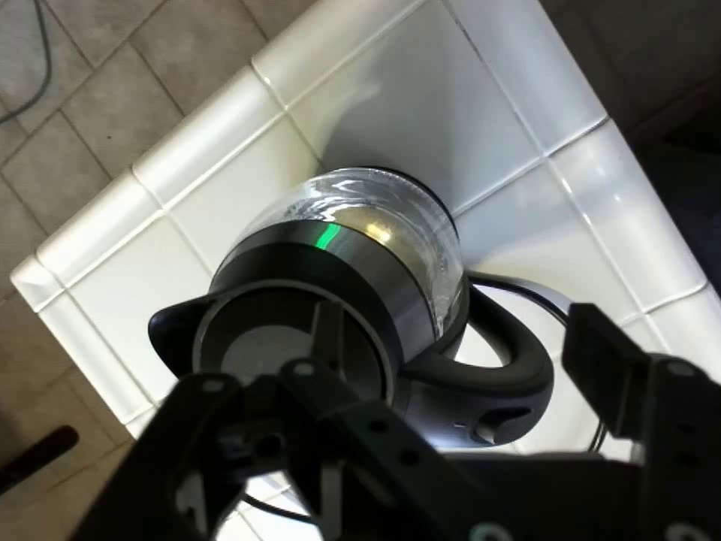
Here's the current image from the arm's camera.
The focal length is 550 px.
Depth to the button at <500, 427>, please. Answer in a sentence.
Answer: The camera sees the button at <500, 427> at a depth of 27 cm.
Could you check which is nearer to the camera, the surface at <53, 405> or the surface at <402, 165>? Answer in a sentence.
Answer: Of the two, the surface at <53, 405> and the surface at <402, 165>, the one nearest the camera is the surface at <402, 165>.
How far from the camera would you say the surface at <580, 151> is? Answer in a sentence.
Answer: From the lens, the surface at <580, 151> is about 43 cm away.
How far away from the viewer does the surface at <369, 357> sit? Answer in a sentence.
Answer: From the viewpoint of this photo, the surface at <369, 357> is 25 cm away.
